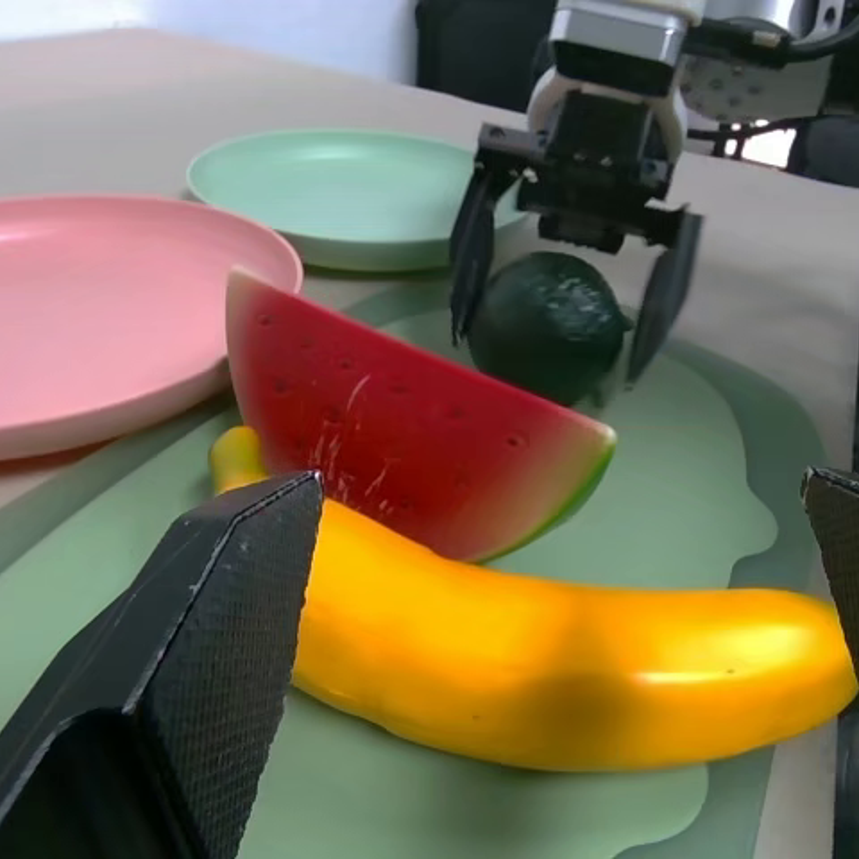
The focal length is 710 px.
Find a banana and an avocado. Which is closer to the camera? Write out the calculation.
Banana: at (530, 671), depth ≈ 14.5 cm
Avocado: at (546, 331), depth ≈ 24.6 cm
Compare the depths: 14.5 < 24.6
Closer: banana
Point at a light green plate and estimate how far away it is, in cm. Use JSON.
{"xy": [698, 496], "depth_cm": 23.9}
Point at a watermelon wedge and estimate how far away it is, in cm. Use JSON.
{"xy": [426, 446], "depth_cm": 19.0}
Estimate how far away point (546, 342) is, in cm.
24.7
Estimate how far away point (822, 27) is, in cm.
27.0
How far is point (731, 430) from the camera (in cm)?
27.3
